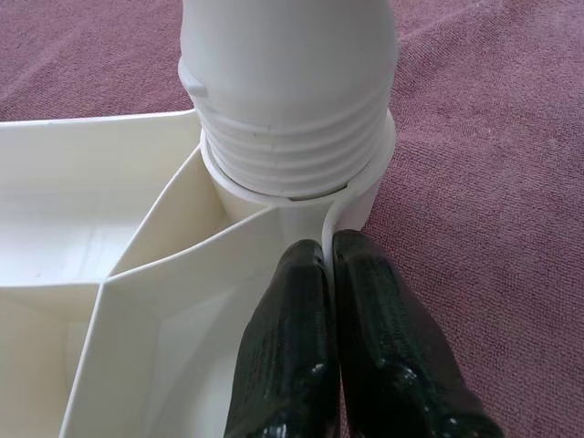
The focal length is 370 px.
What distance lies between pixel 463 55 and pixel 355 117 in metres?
0.124

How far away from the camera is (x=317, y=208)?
10.7 centimetres

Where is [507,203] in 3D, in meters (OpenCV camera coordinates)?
(0.077, -0.005, 0.136)

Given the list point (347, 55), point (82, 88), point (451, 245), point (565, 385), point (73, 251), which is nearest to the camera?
point (347, 55)

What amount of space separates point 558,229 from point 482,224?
2.5 centimetres

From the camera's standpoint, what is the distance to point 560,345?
11.1 centimetres

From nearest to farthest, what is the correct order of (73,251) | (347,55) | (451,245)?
(347,55), (451,245), (73,251)

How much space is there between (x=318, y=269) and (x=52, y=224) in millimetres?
155

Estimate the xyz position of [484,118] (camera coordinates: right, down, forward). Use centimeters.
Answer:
(7.9, -4.2, 15.7)

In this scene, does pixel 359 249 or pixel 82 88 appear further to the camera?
pixel 82 88

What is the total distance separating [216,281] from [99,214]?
7.9 cm

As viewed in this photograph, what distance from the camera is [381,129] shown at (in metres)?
0.107

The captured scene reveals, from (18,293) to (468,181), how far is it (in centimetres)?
16.4

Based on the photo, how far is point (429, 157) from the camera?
150 millimetres

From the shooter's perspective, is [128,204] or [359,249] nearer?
[359,249]

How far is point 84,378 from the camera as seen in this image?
0.334 ft

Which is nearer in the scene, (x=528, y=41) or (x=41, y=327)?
(x=41, y=327)

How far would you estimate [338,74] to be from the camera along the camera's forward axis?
7.7cm

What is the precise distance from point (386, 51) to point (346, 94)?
0.043 feet

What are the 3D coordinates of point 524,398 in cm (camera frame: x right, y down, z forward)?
(6.4, 5.1, 10.5)

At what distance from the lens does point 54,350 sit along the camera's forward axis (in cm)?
13.7

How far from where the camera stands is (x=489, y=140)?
15.1 cm

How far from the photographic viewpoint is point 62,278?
15.8cm
